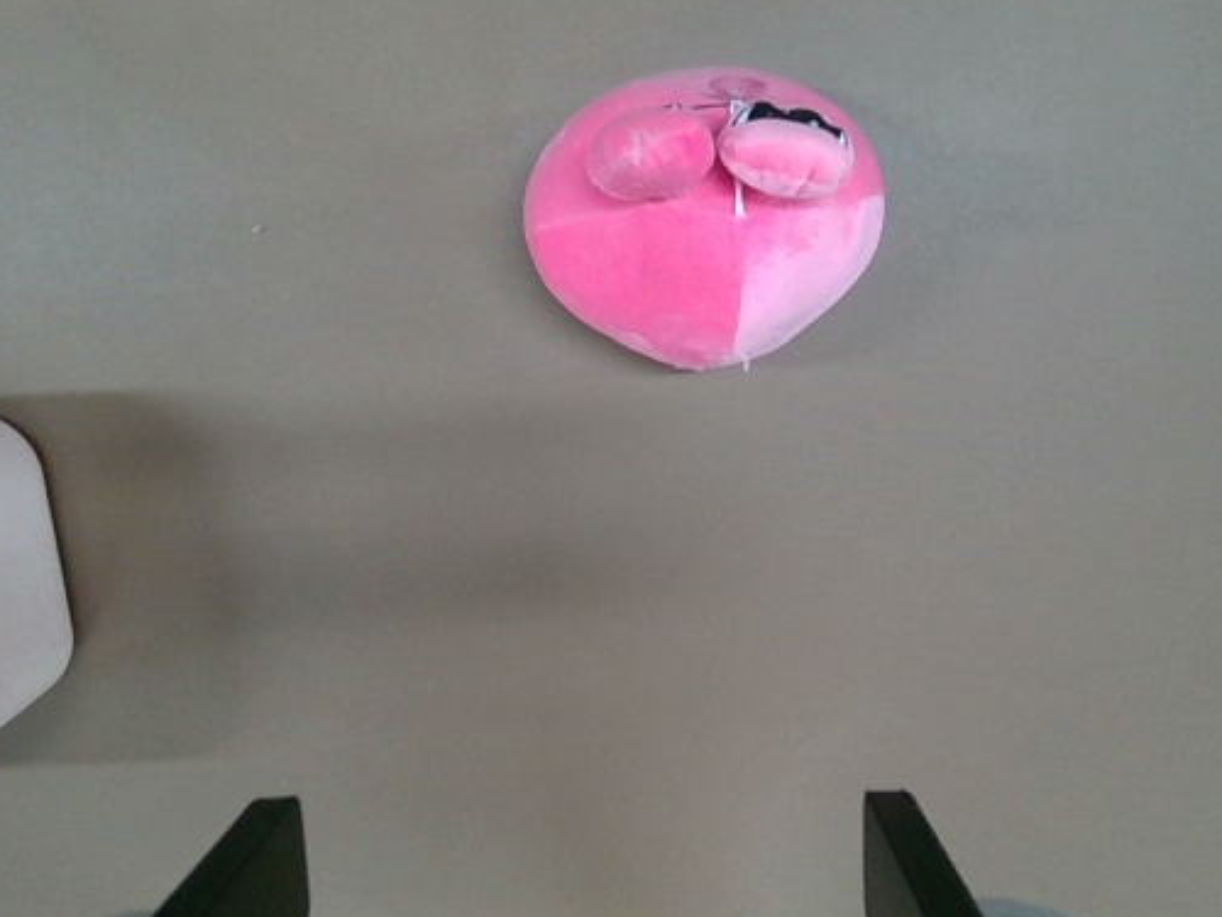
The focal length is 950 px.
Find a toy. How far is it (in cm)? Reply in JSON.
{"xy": [705, 204], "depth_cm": 42.3}
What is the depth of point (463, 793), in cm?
65.7
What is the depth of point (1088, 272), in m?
0.57
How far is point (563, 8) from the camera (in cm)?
54.8
